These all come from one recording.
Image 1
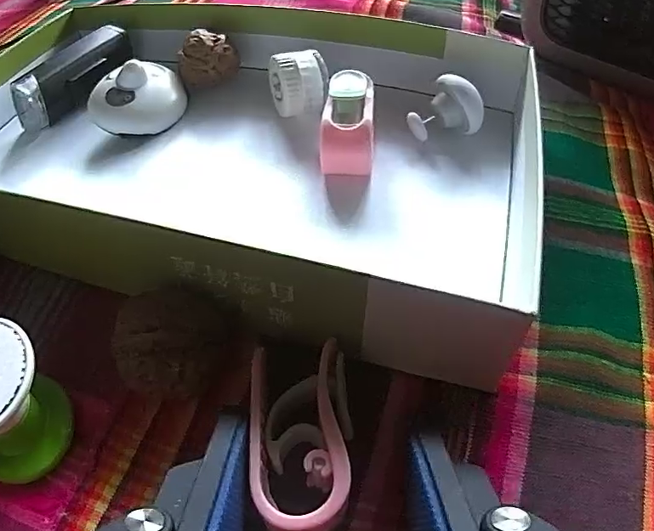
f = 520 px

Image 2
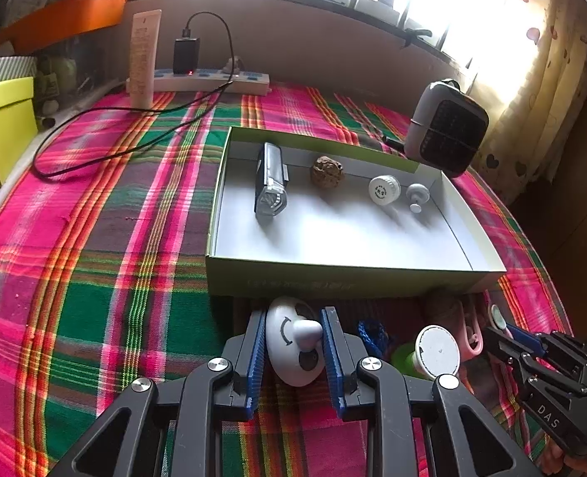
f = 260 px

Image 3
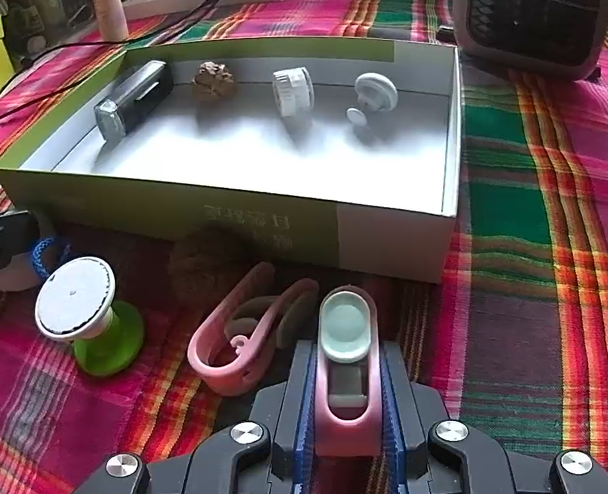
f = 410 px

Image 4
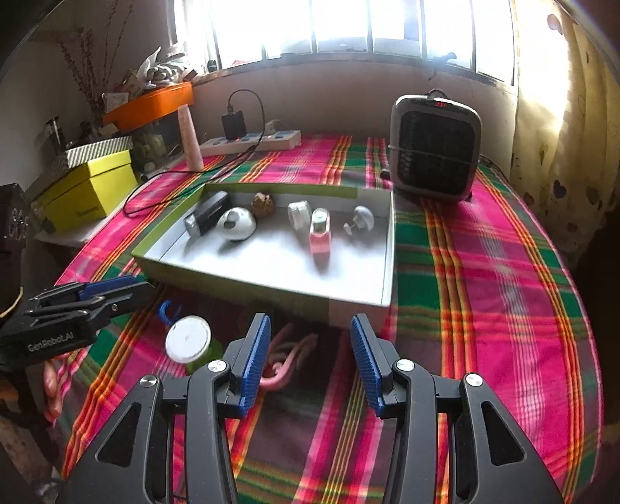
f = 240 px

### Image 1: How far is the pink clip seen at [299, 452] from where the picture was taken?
About 11.3 centimetres from the camera.

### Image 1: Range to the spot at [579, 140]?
Close to 21.3 centimetres.

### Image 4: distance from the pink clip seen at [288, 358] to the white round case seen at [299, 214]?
Looks like 14.3 centimetres.

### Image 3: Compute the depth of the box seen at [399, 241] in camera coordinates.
Maybe 13.2 centimetres.

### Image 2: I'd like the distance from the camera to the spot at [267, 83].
It's roughly 36.9 centimetres from the lens.

